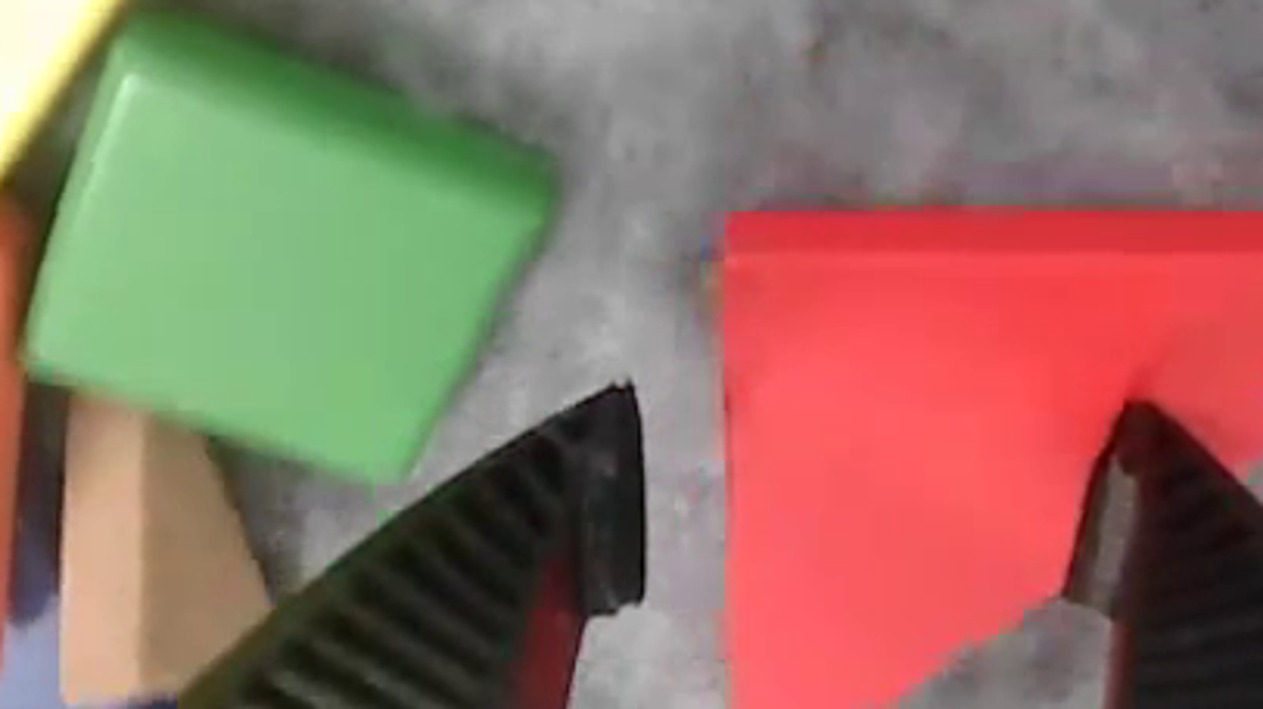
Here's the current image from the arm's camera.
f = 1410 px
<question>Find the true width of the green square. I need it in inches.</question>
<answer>1.4 in.</answer>
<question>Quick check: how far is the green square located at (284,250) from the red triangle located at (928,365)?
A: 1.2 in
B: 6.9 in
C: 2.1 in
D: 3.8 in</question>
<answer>C</answer>
